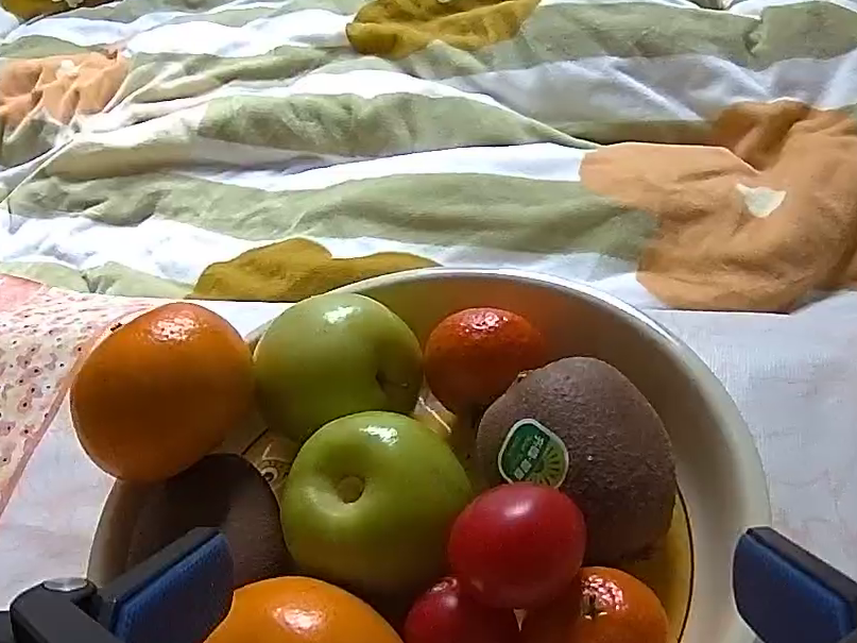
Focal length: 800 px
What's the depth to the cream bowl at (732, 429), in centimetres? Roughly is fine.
About 21 centimetres.
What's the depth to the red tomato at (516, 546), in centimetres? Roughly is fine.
About 18 centimetres.
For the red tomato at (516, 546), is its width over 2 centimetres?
yep
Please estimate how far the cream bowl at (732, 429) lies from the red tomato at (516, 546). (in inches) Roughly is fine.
About 3 inches apart.
